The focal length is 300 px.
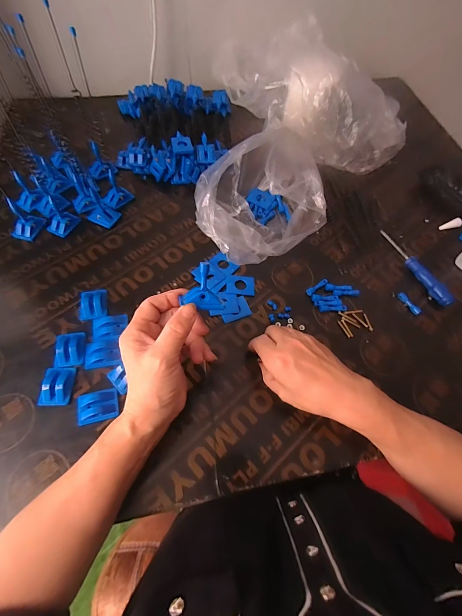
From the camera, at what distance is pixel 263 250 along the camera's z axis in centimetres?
43.9

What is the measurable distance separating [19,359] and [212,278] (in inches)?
10.62

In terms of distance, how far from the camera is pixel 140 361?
271 mm

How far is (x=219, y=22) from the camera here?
0.674 metres

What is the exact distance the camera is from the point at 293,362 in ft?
1.026

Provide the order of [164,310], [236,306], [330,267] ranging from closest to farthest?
1. [164,310]
2. [236,306]
3. [330,267]

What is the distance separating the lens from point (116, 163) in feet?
1.836

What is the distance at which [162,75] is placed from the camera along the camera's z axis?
66.3 cm

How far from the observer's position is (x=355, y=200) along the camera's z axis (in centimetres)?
52.9

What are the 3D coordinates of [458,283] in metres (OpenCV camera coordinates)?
(0.354, -0.038, 0.468)

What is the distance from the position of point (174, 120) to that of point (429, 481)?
2.212 ft

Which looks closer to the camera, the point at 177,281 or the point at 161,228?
the point at 177,281

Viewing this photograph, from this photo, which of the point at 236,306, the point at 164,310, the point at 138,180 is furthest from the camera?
the point at 138,180

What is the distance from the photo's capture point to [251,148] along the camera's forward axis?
47.8 centimetres

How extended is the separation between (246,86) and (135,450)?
2.377ft

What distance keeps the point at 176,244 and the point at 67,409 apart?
10.84 inches

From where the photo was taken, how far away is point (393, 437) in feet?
0.973

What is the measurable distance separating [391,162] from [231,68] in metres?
0.407

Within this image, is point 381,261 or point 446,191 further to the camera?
point 446,191

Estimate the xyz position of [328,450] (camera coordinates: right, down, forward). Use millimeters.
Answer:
(110, 162, 343)

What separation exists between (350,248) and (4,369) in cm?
51.4

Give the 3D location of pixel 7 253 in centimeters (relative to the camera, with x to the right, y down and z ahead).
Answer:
(-33.7, -8.2, 45.5)
